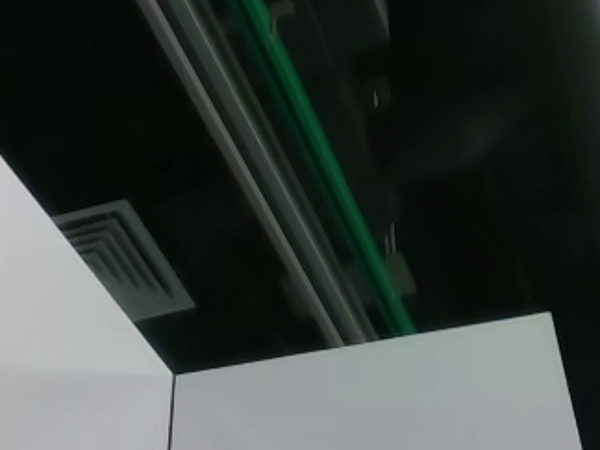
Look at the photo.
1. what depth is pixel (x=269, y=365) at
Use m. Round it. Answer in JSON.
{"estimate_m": 1.14}
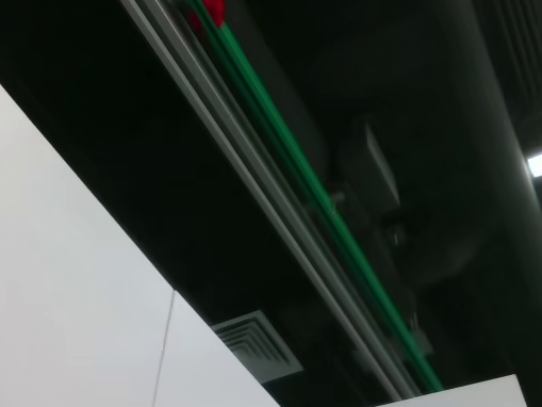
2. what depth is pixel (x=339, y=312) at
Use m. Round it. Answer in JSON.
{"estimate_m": 2.73}
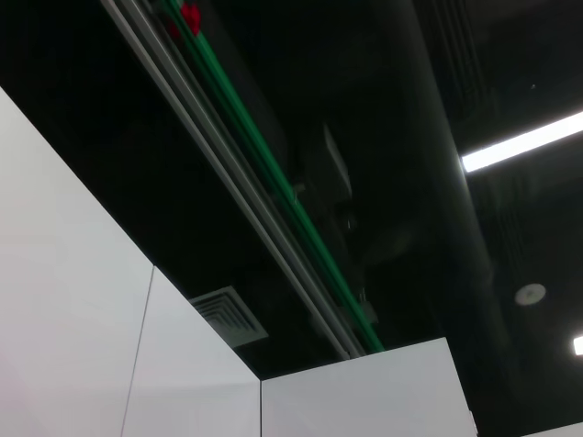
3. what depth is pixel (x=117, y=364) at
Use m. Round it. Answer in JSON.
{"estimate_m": 0.75}
